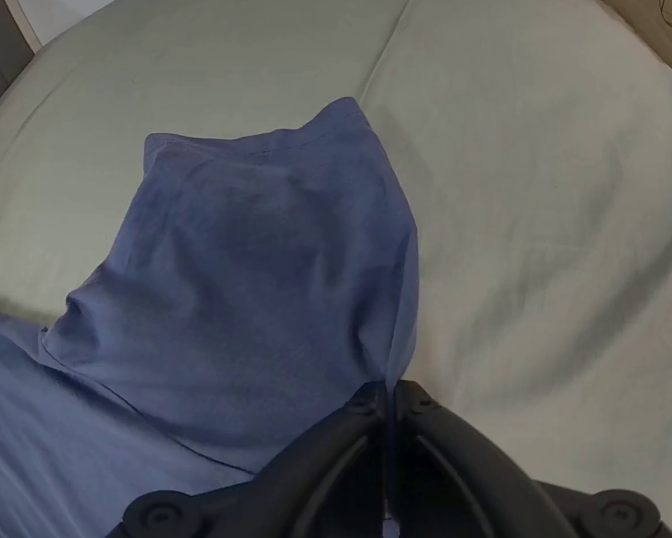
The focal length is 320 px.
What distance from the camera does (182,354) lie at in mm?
137

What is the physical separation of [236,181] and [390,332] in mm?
113

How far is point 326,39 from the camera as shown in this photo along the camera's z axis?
22.3 centimetres

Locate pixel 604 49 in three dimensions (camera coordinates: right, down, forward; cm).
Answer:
(27.2, -23.2, 20.2)

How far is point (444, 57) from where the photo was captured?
0.650ft

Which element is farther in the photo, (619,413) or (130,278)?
(130,278)

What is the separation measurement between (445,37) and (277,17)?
168mm

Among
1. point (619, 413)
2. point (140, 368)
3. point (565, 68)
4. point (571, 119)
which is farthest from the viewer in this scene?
point (565, 68)

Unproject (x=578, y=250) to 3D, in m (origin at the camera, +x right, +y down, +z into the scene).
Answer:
(0.117, -0.008, 0.127)

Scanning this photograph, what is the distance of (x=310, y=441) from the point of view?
0.074 meters

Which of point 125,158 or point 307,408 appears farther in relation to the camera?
point 125,158

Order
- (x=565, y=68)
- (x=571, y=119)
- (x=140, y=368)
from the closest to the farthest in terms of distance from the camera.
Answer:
(x=140, y=368), (x=571, y=119), (x=565, y=68)

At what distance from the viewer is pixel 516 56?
19.5cm

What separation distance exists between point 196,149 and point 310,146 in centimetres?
7.5

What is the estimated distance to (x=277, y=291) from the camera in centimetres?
14.3

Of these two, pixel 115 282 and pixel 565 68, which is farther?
pixel 565 68

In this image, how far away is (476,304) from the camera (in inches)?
4.93

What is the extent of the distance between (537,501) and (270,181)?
0.550ft

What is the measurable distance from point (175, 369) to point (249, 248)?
6.7cm

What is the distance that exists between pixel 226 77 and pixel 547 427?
0.972 ft

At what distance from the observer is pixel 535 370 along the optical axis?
11.1cm

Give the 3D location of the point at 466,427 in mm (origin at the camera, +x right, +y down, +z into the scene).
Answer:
(33, 42, 74)

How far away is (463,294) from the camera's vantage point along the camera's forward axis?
0.128m
